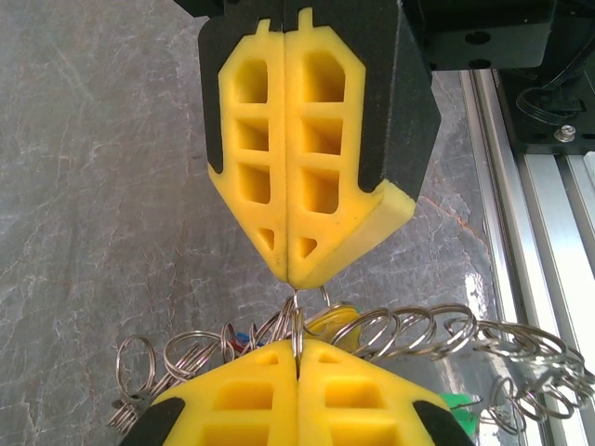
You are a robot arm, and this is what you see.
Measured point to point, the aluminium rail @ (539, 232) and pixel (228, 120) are 24.5 centimeters apart.
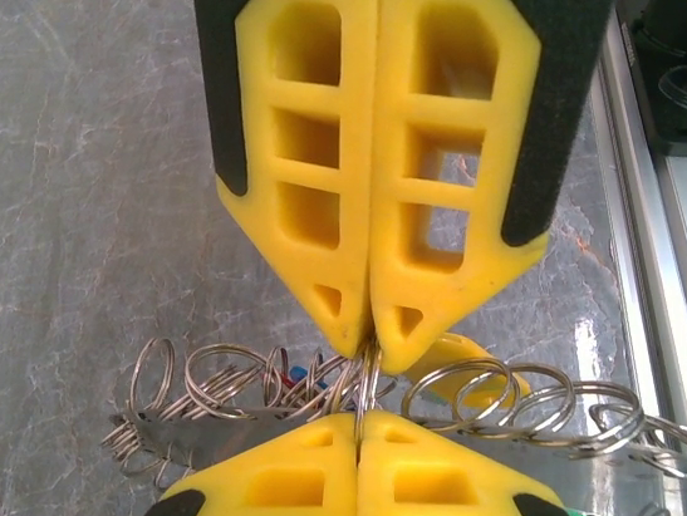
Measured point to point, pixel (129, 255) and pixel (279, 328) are 10.1 centimeters apart.
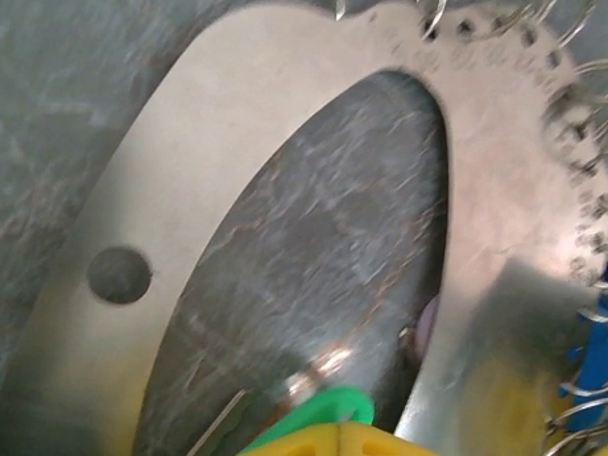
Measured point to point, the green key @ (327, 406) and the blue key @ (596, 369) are 7.8 centimeters apart.
